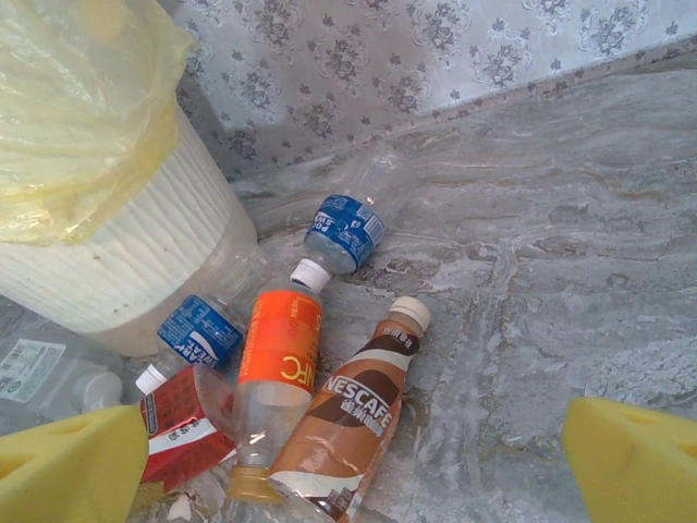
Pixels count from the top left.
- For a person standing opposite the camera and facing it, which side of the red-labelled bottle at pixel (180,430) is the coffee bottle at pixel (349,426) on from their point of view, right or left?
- left
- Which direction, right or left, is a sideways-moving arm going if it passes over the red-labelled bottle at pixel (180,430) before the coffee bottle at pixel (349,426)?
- right
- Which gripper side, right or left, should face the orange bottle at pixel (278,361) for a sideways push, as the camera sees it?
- left
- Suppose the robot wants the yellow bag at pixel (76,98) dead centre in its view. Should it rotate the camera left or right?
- left
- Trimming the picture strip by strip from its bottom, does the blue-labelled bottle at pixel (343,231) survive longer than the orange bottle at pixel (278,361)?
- yes
